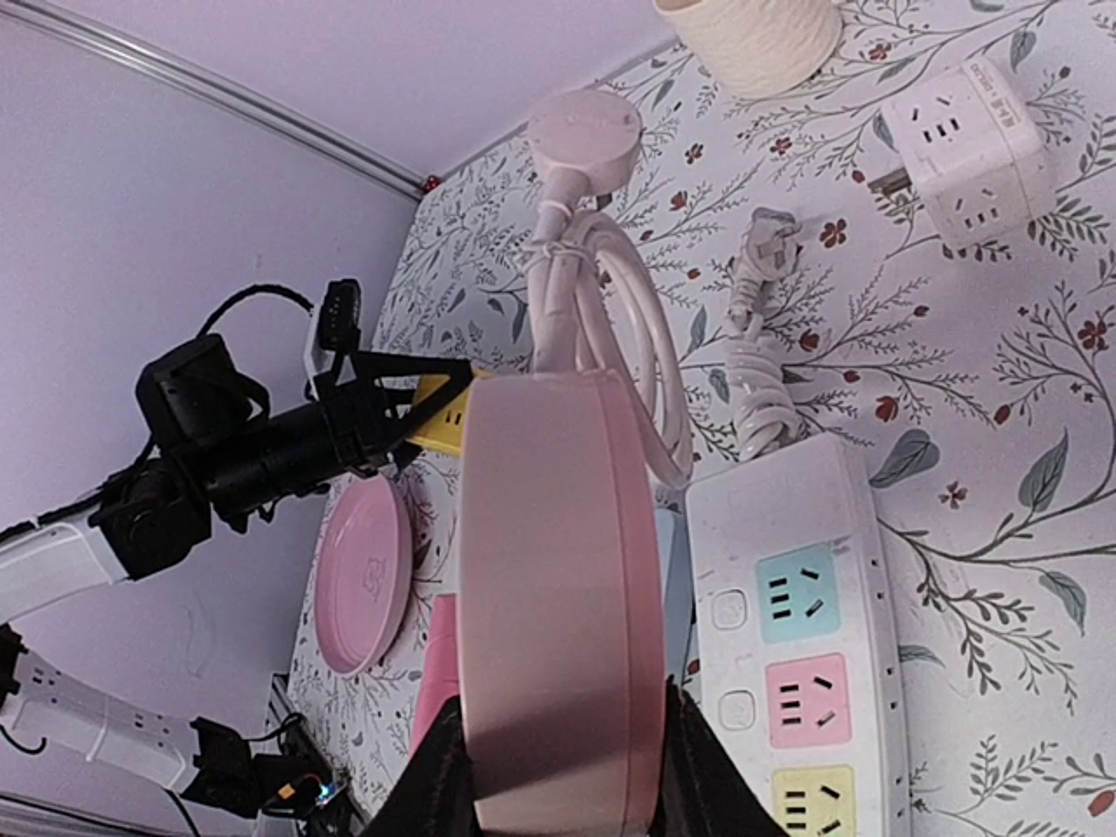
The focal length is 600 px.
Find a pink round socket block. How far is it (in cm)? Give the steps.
Location: (560, 600)
Edges: (457, 603), (660, 603)
Span in pixels = 660 − 457 = 203 px
Real span ≈ 2.7 cm
Distance from the camera = focal length × real span ÷ span in pixels = 600 × 2.7 ÷ 203 = 8.0 cm
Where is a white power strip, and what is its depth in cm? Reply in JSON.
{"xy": [796, 623], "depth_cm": 20.3}
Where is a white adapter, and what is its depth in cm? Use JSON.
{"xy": [966, 140], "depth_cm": 17.0}
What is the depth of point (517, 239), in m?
0.526
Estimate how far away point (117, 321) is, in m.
0.584
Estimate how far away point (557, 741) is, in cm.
7.3
